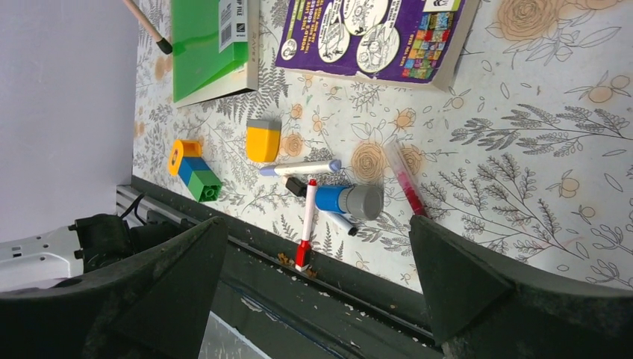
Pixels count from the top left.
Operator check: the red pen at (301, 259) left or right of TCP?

Left.

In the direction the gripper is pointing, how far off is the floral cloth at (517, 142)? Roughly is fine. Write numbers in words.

Nine centimetres.

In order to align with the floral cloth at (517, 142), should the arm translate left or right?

Right.

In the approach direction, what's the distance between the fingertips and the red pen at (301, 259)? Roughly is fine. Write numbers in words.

Nine centimetres.

